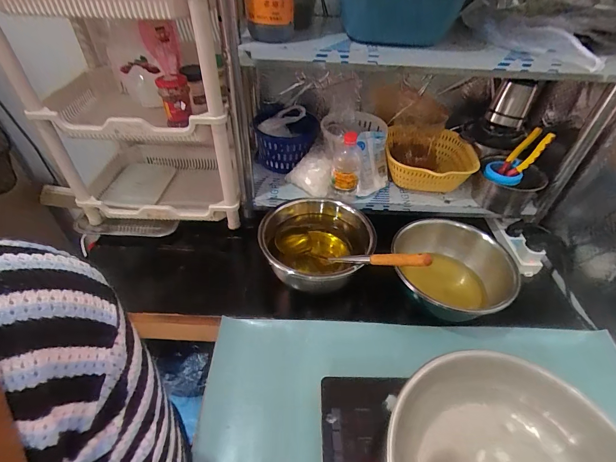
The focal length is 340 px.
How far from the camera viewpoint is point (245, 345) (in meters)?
0.643

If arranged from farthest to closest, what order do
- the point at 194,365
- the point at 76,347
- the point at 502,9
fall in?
the point at 194,365, the point at 502,9, the point at 76,347

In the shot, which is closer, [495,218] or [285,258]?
[285,258]

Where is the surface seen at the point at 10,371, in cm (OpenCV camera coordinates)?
(-12.4, 5.9, 14.0)

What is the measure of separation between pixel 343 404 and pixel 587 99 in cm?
90.2

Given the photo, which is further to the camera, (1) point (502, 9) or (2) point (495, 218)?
(2) point (495, 218)

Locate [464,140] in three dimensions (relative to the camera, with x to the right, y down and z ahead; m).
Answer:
(0.436, -0.253, 0.934)

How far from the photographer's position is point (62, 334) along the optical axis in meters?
0.156

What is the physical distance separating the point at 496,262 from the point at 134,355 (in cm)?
68.5

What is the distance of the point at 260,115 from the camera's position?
3.159 feet

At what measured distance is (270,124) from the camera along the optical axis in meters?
0.899

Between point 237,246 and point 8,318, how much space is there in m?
0.737

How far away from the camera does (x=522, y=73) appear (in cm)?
64.9

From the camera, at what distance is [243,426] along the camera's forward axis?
0.592 meters

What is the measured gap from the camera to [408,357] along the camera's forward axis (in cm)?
65.2

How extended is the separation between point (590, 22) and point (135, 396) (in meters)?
0.871

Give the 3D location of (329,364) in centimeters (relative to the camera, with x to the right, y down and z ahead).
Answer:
(4.2, 25.9, 65.0)

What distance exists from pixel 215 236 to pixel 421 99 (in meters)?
0.701

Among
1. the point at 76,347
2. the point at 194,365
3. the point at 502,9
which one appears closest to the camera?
the point at 76,347

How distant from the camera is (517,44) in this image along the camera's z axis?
2.100 ft

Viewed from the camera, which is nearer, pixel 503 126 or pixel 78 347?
pixel 78 347

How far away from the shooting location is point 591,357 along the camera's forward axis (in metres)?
0.646

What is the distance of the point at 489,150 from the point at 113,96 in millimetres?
1016
